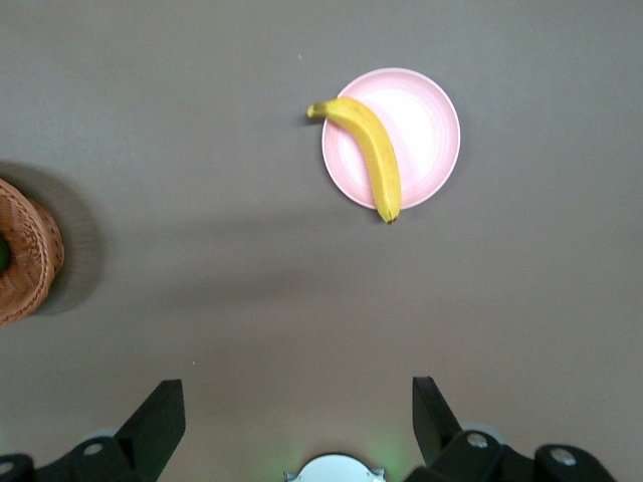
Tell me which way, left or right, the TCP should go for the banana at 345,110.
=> right
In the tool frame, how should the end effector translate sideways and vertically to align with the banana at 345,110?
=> right by 44mm, then up by 198mm
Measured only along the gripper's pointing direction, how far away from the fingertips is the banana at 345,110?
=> 401mm
